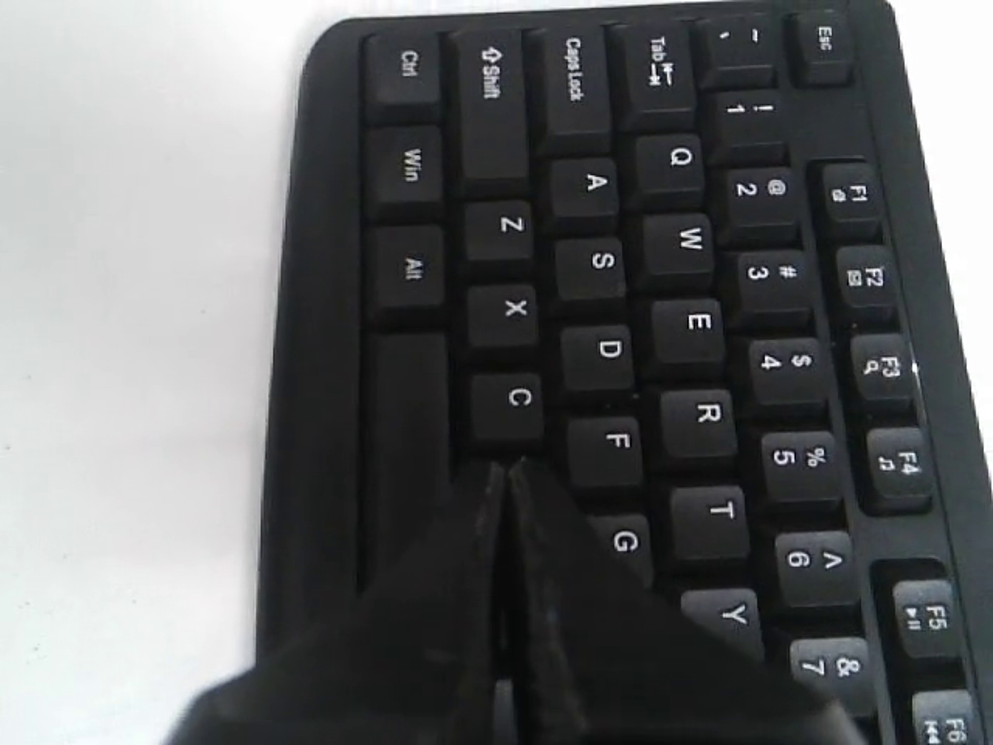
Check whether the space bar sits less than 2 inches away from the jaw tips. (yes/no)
Yes.
